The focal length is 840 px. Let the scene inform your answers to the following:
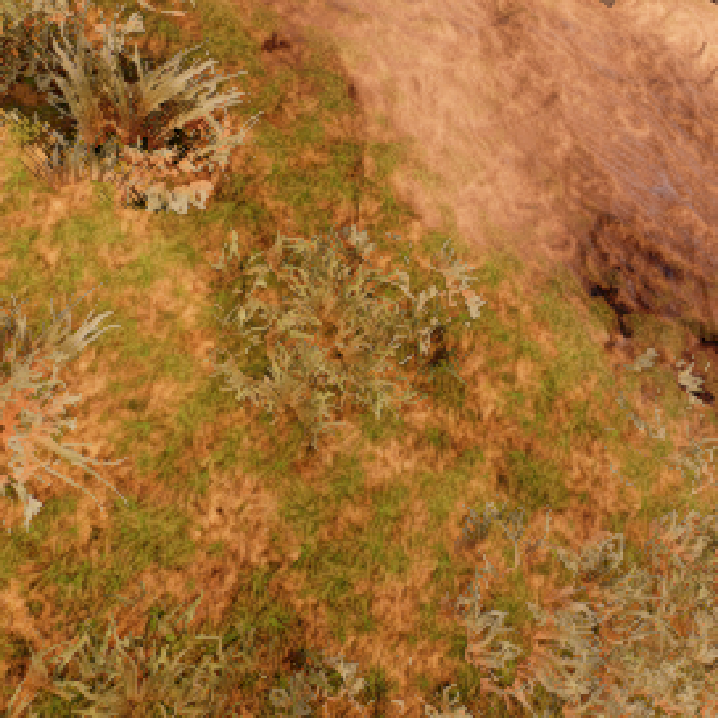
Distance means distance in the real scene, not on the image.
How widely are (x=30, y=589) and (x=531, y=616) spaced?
137 centimetres

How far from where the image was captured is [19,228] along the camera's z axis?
243cm

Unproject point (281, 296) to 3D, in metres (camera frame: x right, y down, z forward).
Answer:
(-0.23, -0.21, 2.64)

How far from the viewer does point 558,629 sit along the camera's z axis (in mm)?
2494

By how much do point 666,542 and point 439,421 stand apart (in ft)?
2.89

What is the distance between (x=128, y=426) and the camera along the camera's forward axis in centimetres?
242

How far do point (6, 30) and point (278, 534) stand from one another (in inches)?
67.2

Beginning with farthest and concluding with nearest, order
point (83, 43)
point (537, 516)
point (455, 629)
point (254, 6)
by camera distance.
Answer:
point (254, 6), point (537, 516), point (455, 629), point (83, 43)

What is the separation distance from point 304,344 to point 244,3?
1.35 metres

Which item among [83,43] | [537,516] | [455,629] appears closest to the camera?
[83,43]

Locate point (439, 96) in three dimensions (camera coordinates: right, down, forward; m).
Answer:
(0.32, -1.04, 3.20)

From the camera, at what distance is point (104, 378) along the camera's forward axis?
2.44 meters

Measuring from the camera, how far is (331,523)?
251 centimetres

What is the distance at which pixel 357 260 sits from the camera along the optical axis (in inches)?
109

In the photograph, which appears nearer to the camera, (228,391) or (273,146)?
(228,391)

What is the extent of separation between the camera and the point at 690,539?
9.31ft

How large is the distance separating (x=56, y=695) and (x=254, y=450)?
727mm

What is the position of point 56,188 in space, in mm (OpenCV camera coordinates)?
(-876, -514, 2502)

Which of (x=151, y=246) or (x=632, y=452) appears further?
(x=632, y=452)

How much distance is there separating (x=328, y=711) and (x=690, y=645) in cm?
113

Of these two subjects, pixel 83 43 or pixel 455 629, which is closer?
pixel 83 43

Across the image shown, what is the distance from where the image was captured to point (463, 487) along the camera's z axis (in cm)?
265

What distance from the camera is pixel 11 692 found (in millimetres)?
2231
